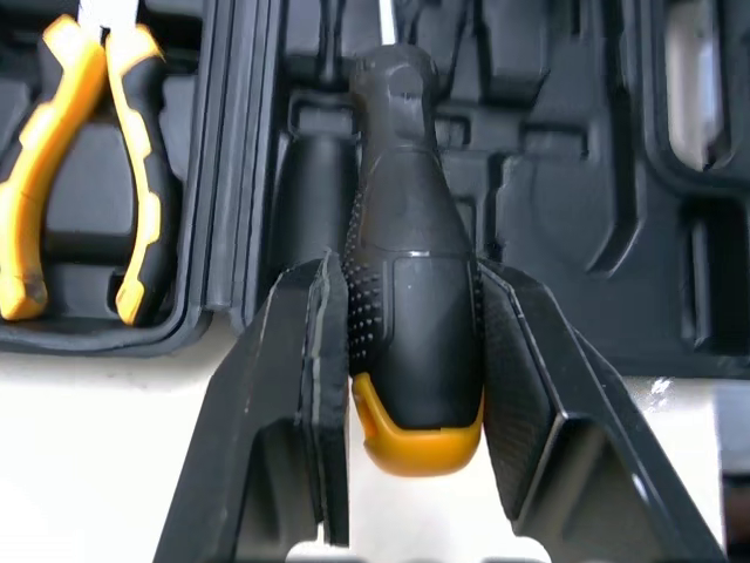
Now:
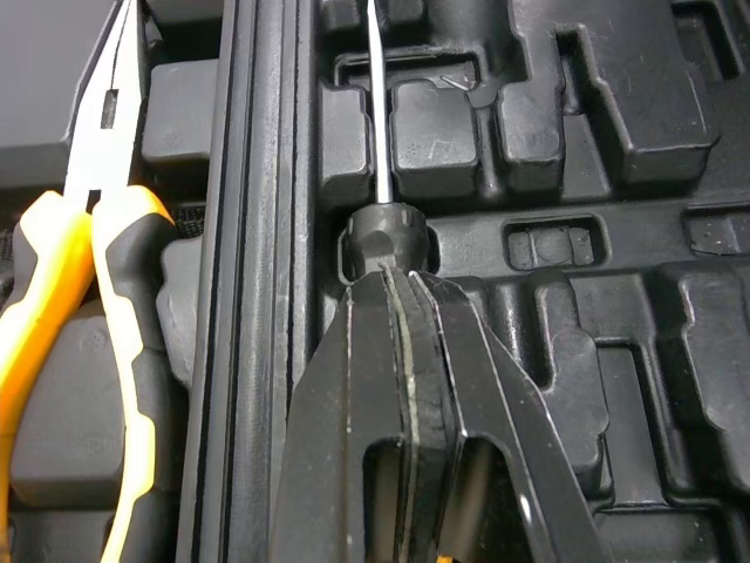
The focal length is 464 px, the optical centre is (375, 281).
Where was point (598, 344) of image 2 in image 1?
[452, 193]
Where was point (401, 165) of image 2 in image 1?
[343, 52]
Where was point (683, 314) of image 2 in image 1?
[500, 182]
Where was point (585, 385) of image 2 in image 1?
hidden
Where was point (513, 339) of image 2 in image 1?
hidden
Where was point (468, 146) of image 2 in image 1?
hidden
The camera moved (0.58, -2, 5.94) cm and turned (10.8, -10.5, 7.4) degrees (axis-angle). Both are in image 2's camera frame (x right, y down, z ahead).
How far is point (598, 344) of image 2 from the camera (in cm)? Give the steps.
Same point in image 1: (452, 193)
Lens distortion: small
With the camera's turn undone = (452, 193) rotated by (-10.8, 10.5, -7.4) degrees = (534, 265)
Parallax in y = 265 - 344 = -79 px
Pixels from centre = 265 - 281 = -16 px
Depth = (focal length * move down - pixels from centre * move ahead) / parallax = (464 * (-2) - (-16) * 5.94) / (-79) = (-928 - (-95.04)) / (-79) = -832.96 / (-79) = 10.5 cm
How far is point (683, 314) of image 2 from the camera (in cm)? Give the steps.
Same point in image 1: (500, 182)
Lens distortion: small
With the camera's turn undone = (500, 182) rotated by (-10.8, 10.5, -7.4) degrees = (583, 246)
Parallax in x = 583 - 683 = -100 px
Pixels from centre = 583 - 375 = 208 px
Depth = (focal length * move right - pixels from centre * move ahead) / parallax = (464 * 0.58 - 208 * 5.94) / (-100) = (269.12 - 1235.52) / (-100) = -966.4 / (-100) = 9.7 cm
